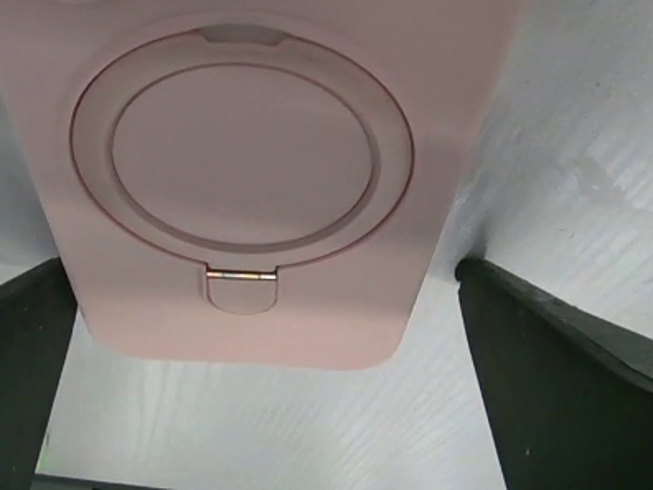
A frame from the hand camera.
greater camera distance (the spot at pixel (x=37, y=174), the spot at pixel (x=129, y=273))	the spot at pixel (x=129, y=273)
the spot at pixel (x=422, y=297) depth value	15.7cm
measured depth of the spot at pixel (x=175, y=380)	19.7cm
